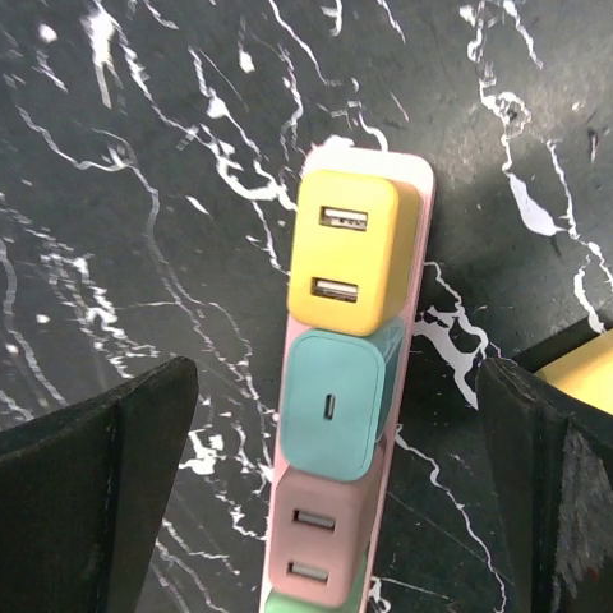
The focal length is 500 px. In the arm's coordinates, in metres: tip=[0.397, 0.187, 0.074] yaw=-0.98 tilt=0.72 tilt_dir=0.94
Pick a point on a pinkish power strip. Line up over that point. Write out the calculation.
Pinkish power strip: pixel (397, 166)
Going straight down, the gripper lands at: (336, 367)
Error right in the picture ≈ 0.007 m
Error up in the picture ≈ 0.062 m
Picture right, in the arm's axes = (cos(yaw), sin(yaw)) = (cos(-0.98), sin(-0.98)) = (0.557, -0.830)
Picture up, in the arm's axes = (-sin(yaw), cos(yaw)) = (0.830, 0.557)
Move = error right × picture right + error up × picture up = 0.007 × (0.557, -0.830) + 0.062 × (0.830, 0.557) = (0.055, 0.029) m
Target = tip + move = (0.397, 0.187) + (0.055, 0.029) = (0.452, 0.216) m
Length of the move = √(0.055² + 0.029²) = 0.062 m
Lined up before moving (within 0.02 m)? 0.062 ≥ 0.02, so no
